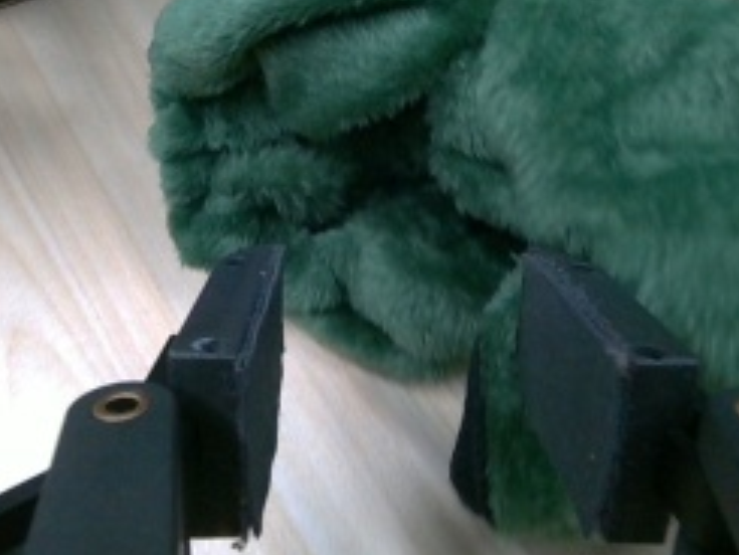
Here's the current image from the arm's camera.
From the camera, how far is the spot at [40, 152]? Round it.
0.21 meters

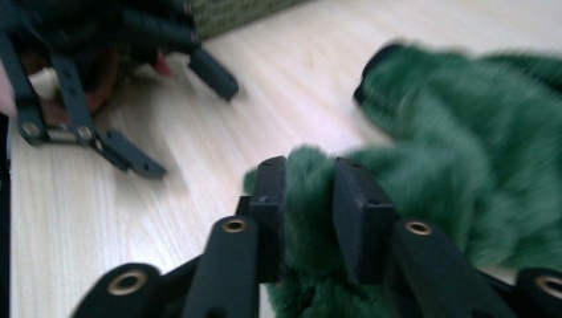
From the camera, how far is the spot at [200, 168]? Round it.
0.19 meters

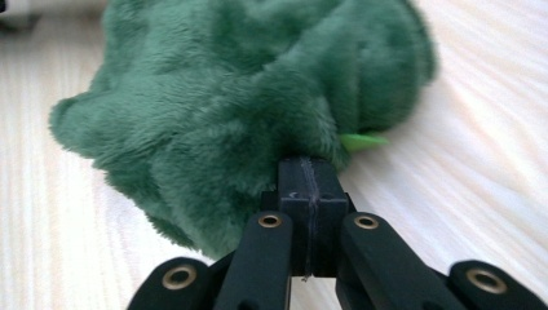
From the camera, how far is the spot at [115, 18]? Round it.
0.11 meters

